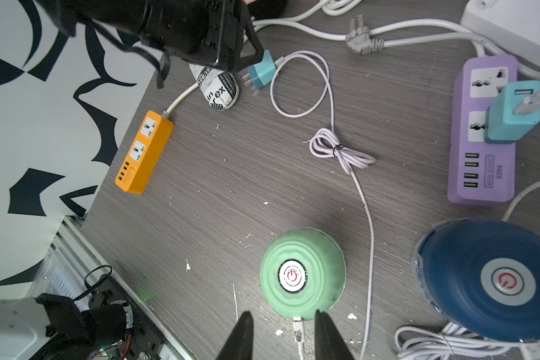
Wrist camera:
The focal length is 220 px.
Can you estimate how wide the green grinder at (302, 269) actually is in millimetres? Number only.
85
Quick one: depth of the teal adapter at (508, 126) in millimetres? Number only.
202
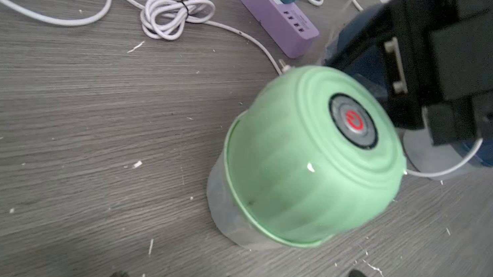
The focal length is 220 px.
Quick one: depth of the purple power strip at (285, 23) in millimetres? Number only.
287
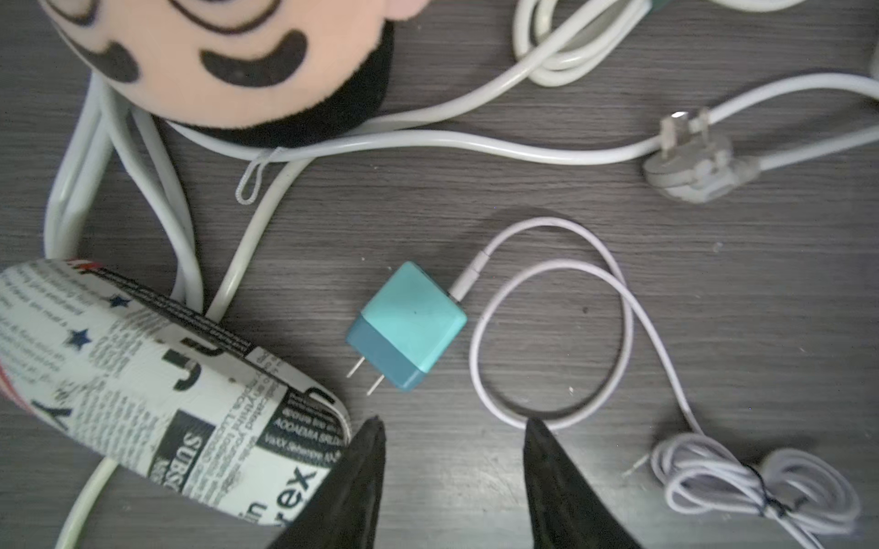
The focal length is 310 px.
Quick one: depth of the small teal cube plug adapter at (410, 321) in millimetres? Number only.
139
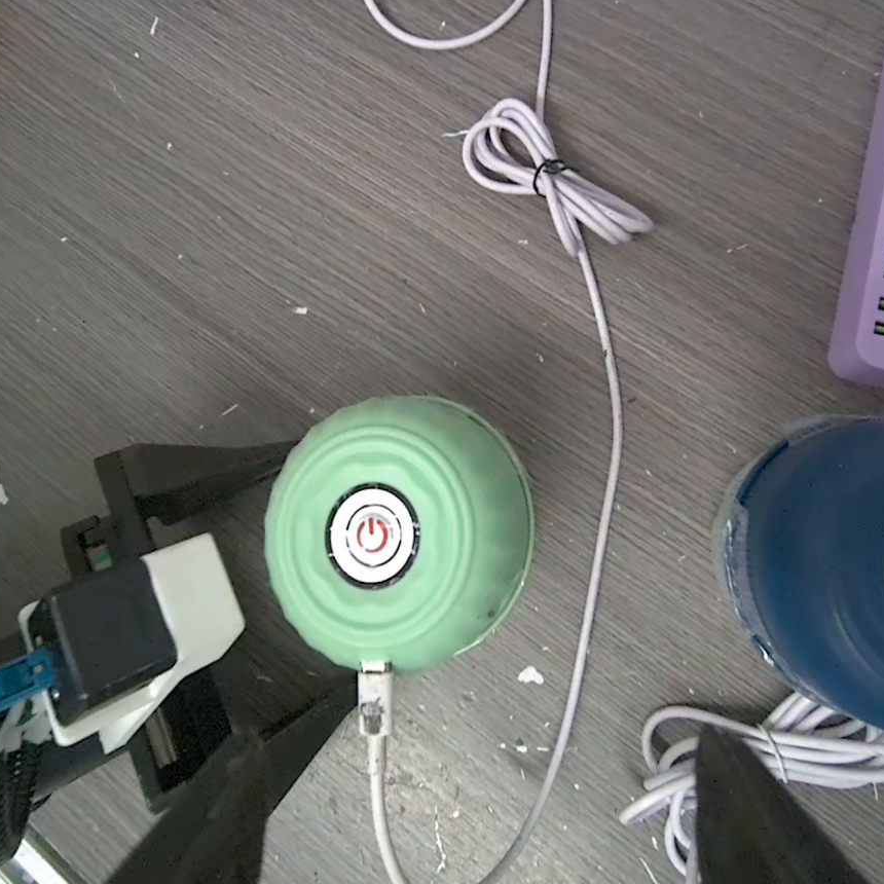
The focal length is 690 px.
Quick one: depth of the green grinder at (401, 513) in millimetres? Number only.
208
